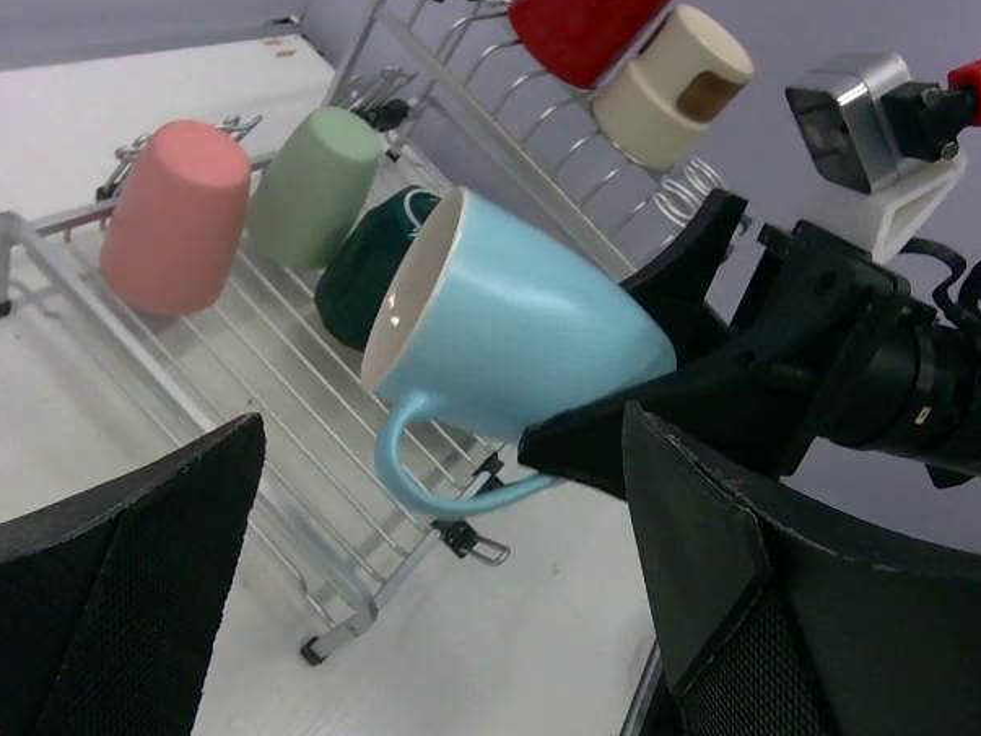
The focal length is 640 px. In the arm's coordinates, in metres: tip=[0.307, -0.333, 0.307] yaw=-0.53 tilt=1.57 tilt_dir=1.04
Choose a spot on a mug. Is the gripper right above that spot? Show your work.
Mug: pixel (514, 337)
Spot straight below the gripper: (186, 714)
Offset right in the image ~ 0.031 m
Offset up in the image ~ 0.060 m
Image right, in the arm's axes = (cos(yaw), sin(yaw)) = (cos(-0.53), sin(-0.53)) = (0.863, -0.506)
Image up, in the arm's axes = (-sin(yaw), cos(yaw)) = (0.506, 0.863)
Move = offset right * image right + offset up * image up = 0.031 * (0.863, -0.506) + 0.060 * (0.506, 0.863) = (0.057, 0.036) m
New position = tip + move = (0.307, -0.333) + (0.057, 0.036) = (0.364, -0.297) m
Length of the move = sqrt(0.057**2 + 0.036**2) = 0.067 m
Lined up (within 0.02 m)? 0.067 >= 0.02, so no
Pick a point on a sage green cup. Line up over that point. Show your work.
Sage green cup: pixel (313, 183)
Spot straight below the gripper: (186, 714)
Offset right in the image ~ -0.026 m (as if seen from straight overhead; perspective puts the point's pixel right of the landing spot)
Offset up in the image ~ 0.296 m
Image right, in the arm's axes = (cos(yaw), sin(yaw)) = (cos(-0.53), sin(-0.53)) = (0.863, -0.506)
Image up, in the arm's axes = (-sin(yaw), cos(yaw)) = (0.506, 0.863)
Move = offset right * image right + offset up * image up = -0.026 * (0.863, -0.506) + 0.296 * (0.506, 0.863) = (0.127, 0.269) m
New position = tip + move = (0.307, -0.333) + (0.127, 0.269) = (0.434, -0.064) m
Length of the move = sqrt(0.127**2 + 0.269**2) = 0.297 m
Already lined up (within 0.02 m)? 0.297 >= 0.02, so no
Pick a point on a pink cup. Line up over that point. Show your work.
Pink cup: pixel (178, 215)
Spot straight below the gripper: (186, 714)
Offset right in the image ~ -0.092 m
Offset up in the image ~ 0.210 m
Image right, in the arm's axes = (cos(yaw), sin(yaw)) = (cos(-0.53), sin(-0.53)) = (0.863, -0.506)
Image up, in the arm's axes = (-sin(yaw), cos(yaw)) = (0.506, 0.863)
Move = offset right * image right + offset up * image up = -0.092 * (0.863, -0.506) + 0.210 * (0.506, 0.863) = (0.027, 0.228) m
New position = tip + move = (0.307, -0.333) + (0.027, 0.228) = (0.334, -0.105) m
Length of the move = sqrt(0.027**2 + 0.228**2) = 0.230 m
Already lined up (within 0.02 m)? 0.230 >= 0.02, so no
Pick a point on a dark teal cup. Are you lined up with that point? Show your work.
Dark teal cup: pixel (371, 256)
Spot straight below the gripper: (186, 714)
Offset right in the image ~ 0.023 m
Offset up in the image ~ 0.251 m
Image right, in the arm's axes = (cos(yaw), sin(yaw)) = (cos(-0.53), sin(-0.53)) = (0.863, -0.506)
Image up, in the arm's axes = (-sin(yaw), cos(yaw)) = (0.506, 0.863)
Move = offset right * image right + offset up * image up = 0.023 * (0.863, -0.506) + 0.251 * (0.506, 0.863) = (0.147, 0.205) m
New position = tip + move = (0.307, -0.333) + (0.147, 0.205) = (0.454, -0.128) m
Length of the move = sqrt(0.147**2 + 0.205**2) = 0.252 m
Lined up (within 0.02 m)? 0.252 >= 0.02, so no
